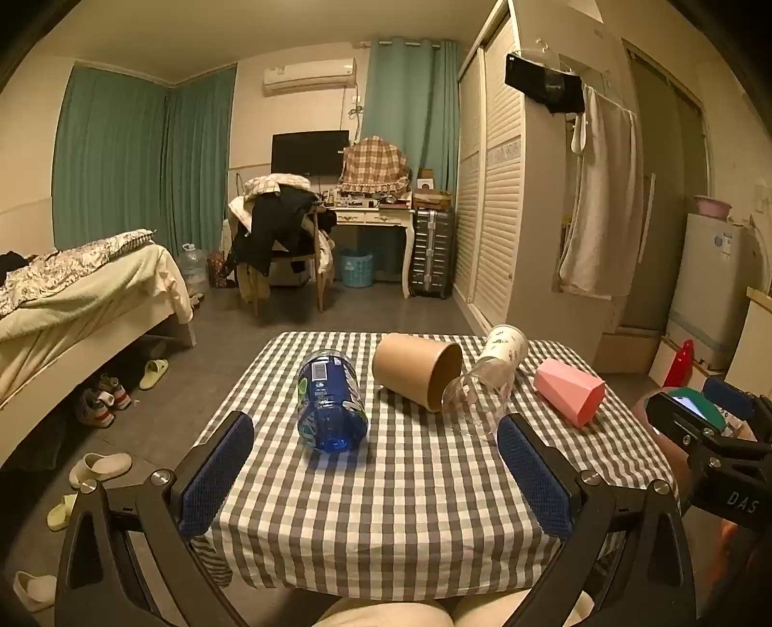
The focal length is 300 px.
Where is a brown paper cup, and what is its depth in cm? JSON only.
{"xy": [414, 366], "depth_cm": 32.9}
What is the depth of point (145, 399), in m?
1.026
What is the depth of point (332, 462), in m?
0.275
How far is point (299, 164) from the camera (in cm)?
239.5
